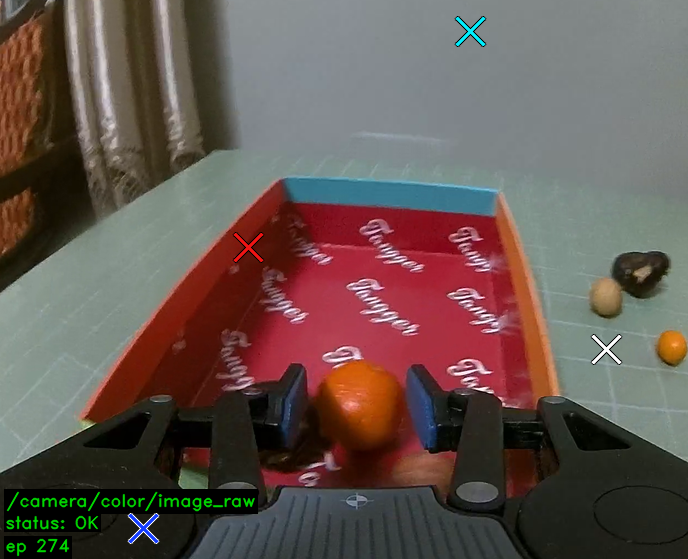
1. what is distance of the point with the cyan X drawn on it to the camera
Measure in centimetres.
about 44.6 cm
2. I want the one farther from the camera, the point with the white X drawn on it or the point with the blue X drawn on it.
the point with the white X drawn on it
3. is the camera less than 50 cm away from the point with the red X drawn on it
yes
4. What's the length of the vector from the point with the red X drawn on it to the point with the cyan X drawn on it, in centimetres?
about 41.8 cm
